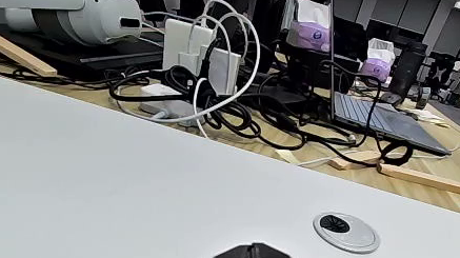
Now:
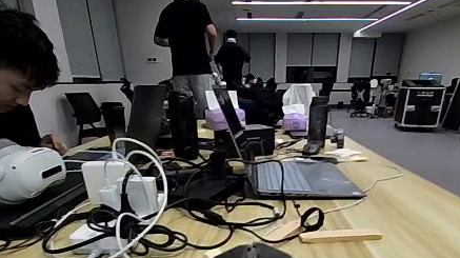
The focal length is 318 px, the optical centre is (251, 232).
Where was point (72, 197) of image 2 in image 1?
[141, 61]
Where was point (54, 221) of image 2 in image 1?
[122, 75]
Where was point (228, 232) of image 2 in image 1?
[300, 141]
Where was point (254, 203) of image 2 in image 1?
[327, 126]
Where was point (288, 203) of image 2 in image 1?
[368, 135]
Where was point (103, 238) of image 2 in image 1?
[175, 100]
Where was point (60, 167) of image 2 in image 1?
[138, 23]
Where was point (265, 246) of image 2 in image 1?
on the gripper
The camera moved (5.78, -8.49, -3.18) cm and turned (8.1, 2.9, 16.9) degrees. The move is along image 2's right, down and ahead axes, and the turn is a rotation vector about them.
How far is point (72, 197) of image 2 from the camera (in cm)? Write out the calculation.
In image 1: (141, 61)
Lens distortion: small
Without the rotation = (141, 61) rotated by (-8.1, -2.9, -16.9) degrees = (92, 151)
Disparity in y = 151 - 197 = -46 px
Pixels from centre = 151 - 232 = -81 px
Depth = (focal length × move down - pixels from centre × move ahead) / disparity = (318 × (-8.49) - (-81) × (-3.18)) / (-46) = (-2699.82 - 257.58) / (-46) = -2957.4 / (-46) = 64.3 cm
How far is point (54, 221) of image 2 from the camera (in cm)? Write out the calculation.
In image 1: (122, 75)
Lens distortion: small
Without the rotation = (122, 75) rotated by (-8.1, -2.9, -16.9) degrees = (77, 168)
Disparity in y = 168 - 221 = -53 px
Pixels from centre = 168 - 232 = -64 px
Depth = (focal length × move down - pixels from centre × move ahead) / disparity = (318 × (-8.49) - (-64) × (-3.18)) / (-53) = (-2699.82 - 203.52) / (-53) = -2903.34 / (-53) = 54.8 cm
